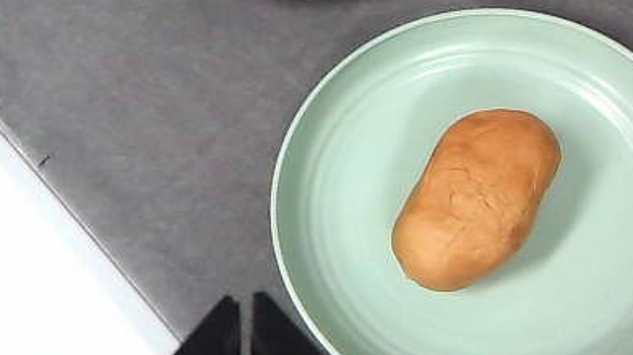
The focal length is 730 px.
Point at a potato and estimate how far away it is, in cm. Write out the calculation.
Pixel: (468, 214)
Endpoints: (429, 287), (525, 112)
Apparent size = √((525 − 429)² + (287 − 112)²) = 200 px
Physical size ≈ 8.9 cm
Depth = focal length × physical size / apparent size = 730 × 8.9 / 200 = 32.5 cm
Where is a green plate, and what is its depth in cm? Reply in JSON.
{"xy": [594, 303], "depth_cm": 33.4}
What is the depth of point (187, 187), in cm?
42.1
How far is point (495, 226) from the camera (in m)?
0.312
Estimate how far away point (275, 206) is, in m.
0.373
